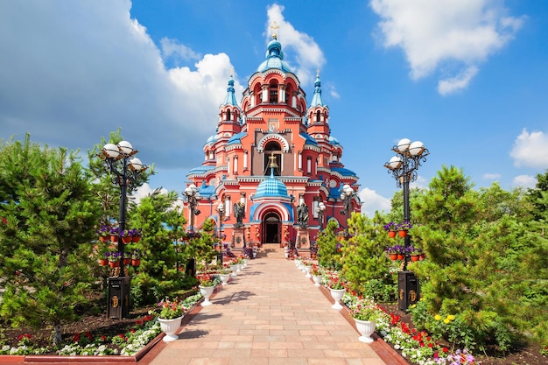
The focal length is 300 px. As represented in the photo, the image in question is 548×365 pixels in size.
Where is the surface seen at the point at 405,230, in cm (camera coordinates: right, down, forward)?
(377, 138, 864)

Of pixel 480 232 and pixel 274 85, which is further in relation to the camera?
pixel 274 85

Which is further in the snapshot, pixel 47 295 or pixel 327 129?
pixel 327 129

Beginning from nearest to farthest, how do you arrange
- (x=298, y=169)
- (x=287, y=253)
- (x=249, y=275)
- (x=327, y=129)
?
(x=249, y=275) → (x=287, y=253) → (x=298, y=169) → (x=327, y=129)

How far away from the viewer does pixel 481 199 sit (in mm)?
6844

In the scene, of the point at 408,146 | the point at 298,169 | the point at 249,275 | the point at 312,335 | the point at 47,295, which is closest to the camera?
the point at 47,295

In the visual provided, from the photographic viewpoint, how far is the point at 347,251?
12219mm

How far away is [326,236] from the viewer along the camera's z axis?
1803 cm

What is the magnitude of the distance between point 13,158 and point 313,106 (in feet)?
122

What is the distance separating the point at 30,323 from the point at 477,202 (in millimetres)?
9439

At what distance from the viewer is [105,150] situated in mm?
8352

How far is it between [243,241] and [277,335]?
732 inches

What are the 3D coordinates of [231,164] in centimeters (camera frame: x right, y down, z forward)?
(-454, -187, 3234)

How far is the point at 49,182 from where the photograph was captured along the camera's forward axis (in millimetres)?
6316

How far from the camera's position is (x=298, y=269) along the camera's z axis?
18891mm

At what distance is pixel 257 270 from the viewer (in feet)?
60.6

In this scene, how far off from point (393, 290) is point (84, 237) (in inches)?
363

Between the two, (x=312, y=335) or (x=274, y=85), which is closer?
(x=312, y=335)

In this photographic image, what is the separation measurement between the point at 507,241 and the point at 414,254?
2603 millimetres

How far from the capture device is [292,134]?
103ft

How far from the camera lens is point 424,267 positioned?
6348 mm

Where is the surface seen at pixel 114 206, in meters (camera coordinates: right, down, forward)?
(-7.73, 1.14, 14.62)

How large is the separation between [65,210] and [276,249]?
21.0 metres
